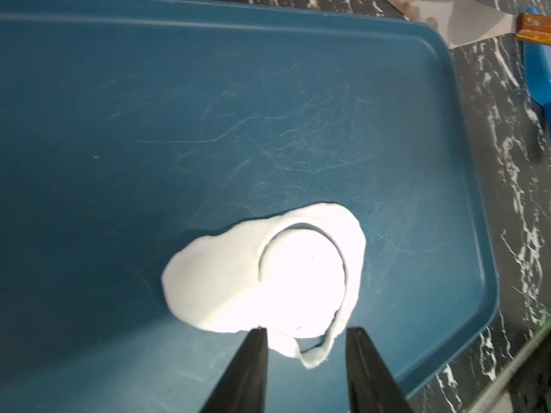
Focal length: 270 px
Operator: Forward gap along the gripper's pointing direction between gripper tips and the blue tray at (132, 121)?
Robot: 0.077 metres
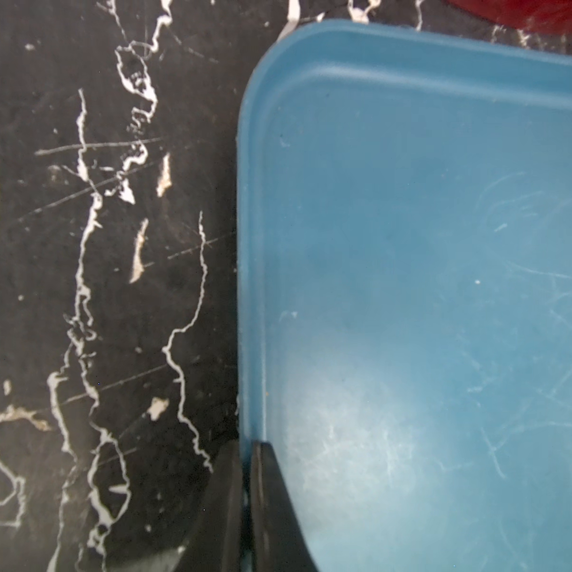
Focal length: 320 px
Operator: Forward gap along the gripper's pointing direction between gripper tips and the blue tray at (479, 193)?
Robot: 0.056 metres
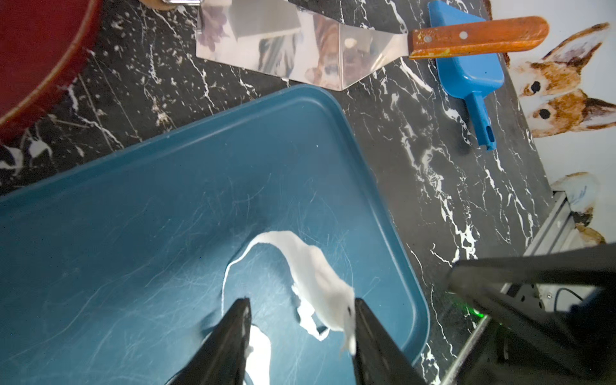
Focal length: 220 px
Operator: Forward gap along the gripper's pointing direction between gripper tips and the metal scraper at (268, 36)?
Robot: 0.162 metres
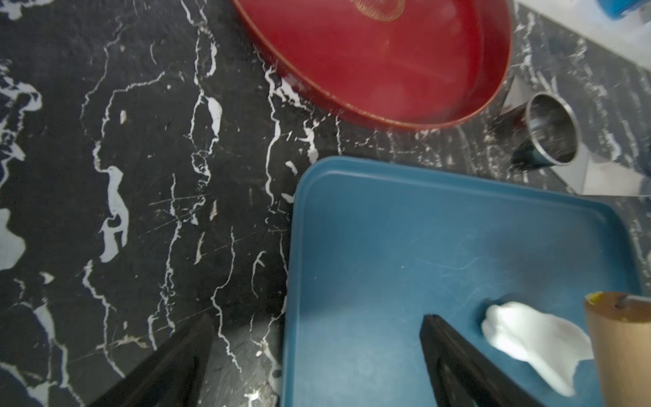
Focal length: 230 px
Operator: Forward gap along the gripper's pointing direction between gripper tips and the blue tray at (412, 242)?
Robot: 0.087 metres
